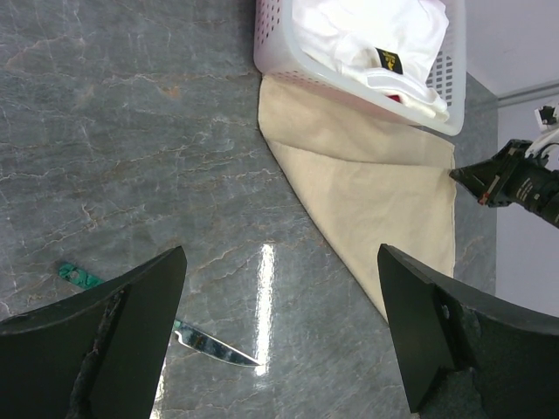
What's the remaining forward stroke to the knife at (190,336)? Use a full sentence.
The gripper's remaining advance to be level with the knife at (190,336) is 3.9 centimeters.
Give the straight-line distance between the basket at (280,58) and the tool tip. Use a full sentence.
The distance from the fingertips to the basket at (280,58) is 24.8 centimeters.
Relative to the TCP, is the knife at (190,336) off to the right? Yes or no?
no
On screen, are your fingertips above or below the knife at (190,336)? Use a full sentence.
The fingertips appear above the knife at (190,336) in the picture.
